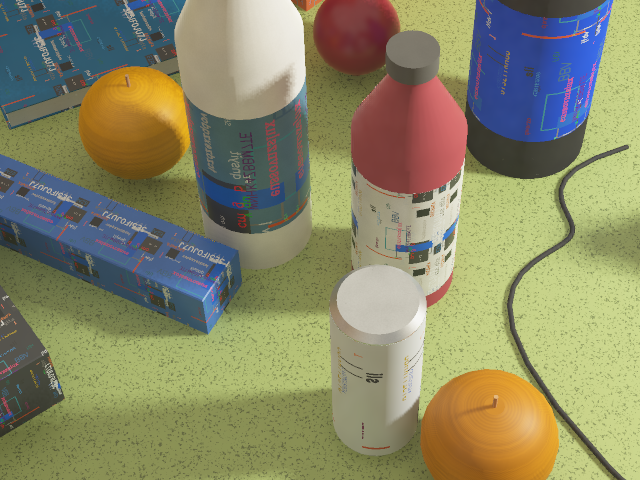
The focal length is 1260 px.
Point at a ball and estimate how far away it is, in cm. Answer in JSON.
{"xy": [355, 34], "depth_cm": 92.5}
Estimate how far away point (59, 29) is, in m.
0.988
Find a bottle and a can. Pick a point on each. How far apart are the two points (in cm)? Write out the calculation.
Bottle: at (408, 168), depth ≈ 72.4 cm
Can: at (376, 358), depth ≈ 68.2 cm
Difference in the image plane ≈ 10.7 cm
Depth difference = 72.4 − 68.2 = 4.2 cm
Straight-line distance = √(difference in the image plane² + depth difference²) = √(10.7² + 4.2²) = 11.5 cm
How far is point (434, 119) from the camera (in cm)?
71.5
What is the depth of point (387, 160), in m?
0.725
